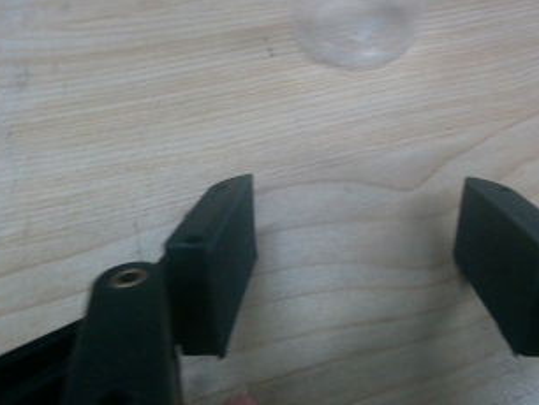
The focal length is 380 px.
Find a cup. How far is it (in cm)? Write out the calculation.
Position in the image: (354, 18)
Edges: (293, 25), (416, 25)
Apparent span = 416 − 293 = 123 px
Actual span ≈ 5.0 cm
Depth = focal length × actual span ÷ apparent span = 380 × 5.0 ÷ 123 = 15.4 cm
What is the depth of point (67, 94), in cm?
13.5
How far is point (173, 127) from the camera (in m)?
0.128
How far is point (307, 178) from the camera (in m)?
0.119
